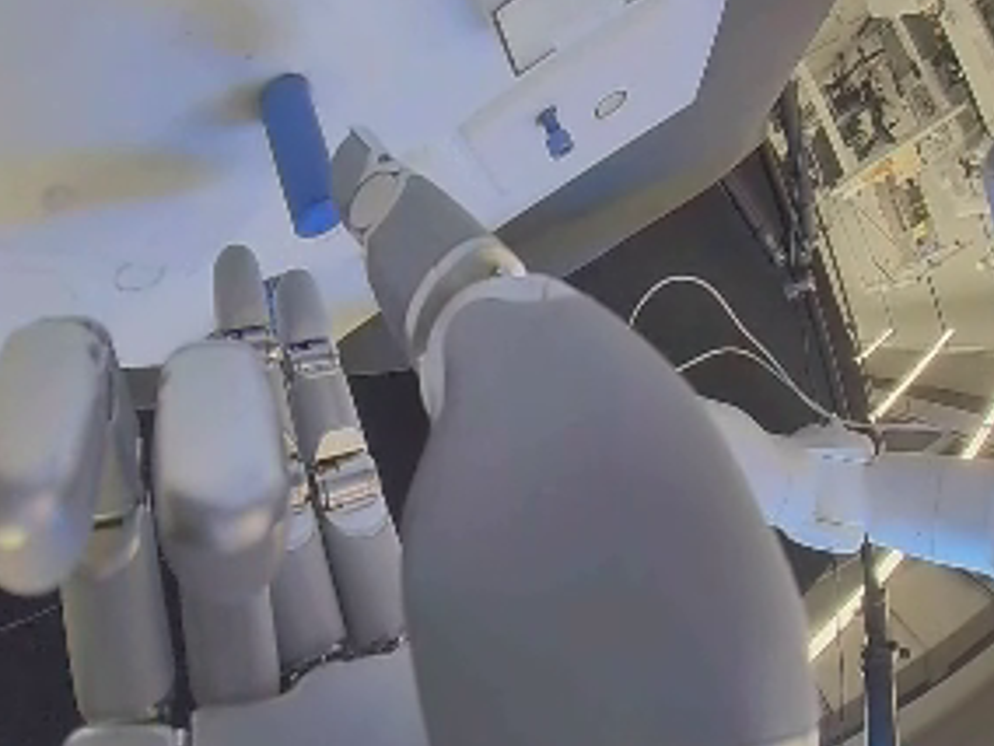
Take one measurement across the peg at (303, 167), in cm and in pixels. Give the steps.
True size ≈ 4.4 cm
Opposite edges: (278, 79), (323, 234)
Apparent size = √((323 − 278)² + (234 − 79)²) = 161 px
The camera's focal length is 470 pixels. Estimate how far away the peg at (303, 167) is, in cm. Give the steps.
Depth = focal length × true size / apparent size = 470 × 4.4 / 161 = 12.8 cm
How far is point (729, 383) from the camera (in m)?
0.71
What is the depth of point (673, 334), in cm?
73.3
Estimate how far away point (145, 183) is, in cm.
15.2
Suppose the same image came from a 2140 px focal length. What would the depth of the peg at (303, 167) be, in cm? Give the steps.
Depth = focal length × true size / apparent size = 2140 × 4.4 / 161 = 58.5 cm
